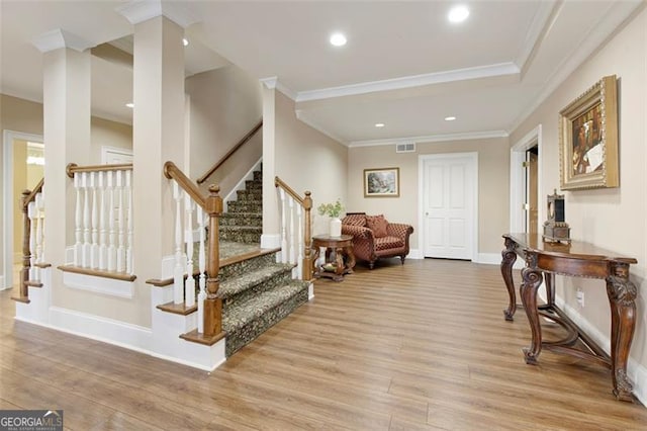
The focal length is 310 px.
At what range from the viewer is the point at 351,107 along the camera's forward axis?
4.11 metres

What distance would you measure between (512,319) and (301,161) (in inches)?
121

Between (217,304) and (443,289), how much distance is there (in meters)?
2.89

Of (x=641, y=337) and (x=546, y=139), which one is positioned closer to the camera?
(x=641, y=337)

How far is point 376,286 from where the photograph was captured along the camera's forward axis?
402 centimetres

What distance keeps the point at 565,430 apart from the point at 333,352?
1343mm

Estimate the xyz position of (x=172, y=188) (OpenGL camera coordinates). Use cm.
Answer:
(-110, 20, -223)

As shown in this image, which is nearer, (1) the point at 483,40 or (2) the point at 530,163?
(1) the point at 483,40

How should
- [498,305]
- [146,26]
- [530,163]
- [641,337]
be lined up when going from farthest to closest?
[530,163], [498,305], [146,26], [641,337]

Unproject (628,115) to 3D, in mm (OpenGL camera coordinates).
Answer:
(1904, 622, -1914)

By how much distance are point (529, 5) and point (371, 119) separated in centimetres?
267

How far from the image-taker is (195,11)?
229 cm

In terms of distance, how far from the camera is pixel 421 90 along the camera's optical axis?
3.49 meters

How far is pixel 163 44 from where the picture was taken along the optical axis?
218 centimetres

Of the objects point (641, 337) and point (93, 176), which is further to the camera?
point (93, 176)

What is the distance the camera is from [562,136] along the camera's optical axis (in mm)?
2781

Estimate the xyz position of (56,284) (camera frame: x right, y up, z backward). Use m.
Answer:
(-2.34, -0.61, -2.68)

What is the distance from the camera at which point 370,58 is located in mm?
2998

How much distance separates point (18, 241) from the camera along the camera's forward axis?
20.5 ft

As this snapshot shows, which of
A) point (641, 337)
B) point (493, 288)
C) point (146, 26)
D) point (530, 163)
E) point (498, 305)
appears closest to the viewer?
point (641, 337)

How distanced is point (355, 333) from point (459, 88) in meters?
2.81

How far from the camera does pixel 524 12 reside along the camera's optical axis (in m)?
2.26

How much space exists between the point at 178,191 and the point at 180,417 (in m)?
1.41
